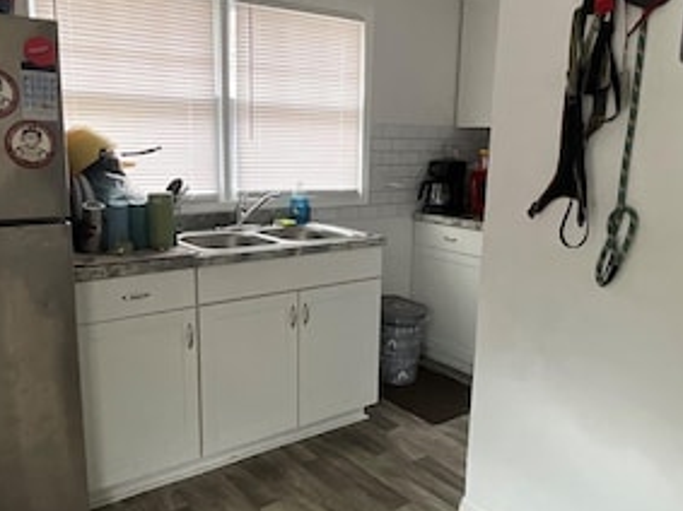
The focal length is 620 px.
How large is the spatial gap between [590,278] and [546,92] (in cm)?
56

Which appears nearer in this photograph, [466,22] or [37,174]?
[37,174]

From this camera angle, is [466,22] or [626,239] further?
[466,22]

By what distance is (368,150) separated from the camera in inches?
138

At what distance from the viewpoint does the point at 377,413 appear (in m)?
3.10

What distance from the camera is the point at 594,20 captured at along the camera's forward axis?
1.66 metres

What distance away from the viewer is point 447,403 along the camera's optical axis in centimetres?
323

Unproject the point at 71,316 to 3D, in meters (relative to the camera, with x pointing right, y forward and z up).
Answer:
(-0.83, 1.88, -0.19)

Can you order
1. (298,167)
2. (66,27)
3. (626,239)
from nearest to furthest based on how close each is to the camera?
(626,239) < (66,27) < (298,167)

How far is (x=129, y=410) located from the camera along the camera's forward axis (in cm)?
225

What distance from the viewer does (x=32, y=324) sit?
1.81 m

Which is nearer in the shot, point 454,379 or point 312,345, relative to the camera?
point 312,345

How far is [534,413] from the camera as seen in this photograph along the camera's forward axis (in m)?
1.97

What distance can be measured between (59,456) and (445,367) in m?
2.33

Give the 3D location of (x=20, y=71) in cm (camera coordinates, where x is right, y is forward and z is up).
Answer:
(-89, 170, 51)

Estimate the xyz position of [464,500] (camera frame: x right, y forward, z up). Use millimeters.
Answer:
(451, 2244, -901)

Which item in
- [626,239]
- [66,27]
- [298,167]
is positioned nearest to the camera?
[626,239]

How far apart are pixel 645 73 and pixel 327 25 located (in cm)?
204

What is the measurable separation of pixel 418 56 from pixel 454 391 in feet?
6.39

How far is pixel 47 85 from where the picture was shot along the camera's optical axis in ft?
5.74

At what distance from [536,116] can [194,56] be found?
5.59 ft

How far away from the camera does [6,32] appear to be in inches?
65.6

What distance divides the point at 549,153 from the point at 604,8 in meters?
0.41
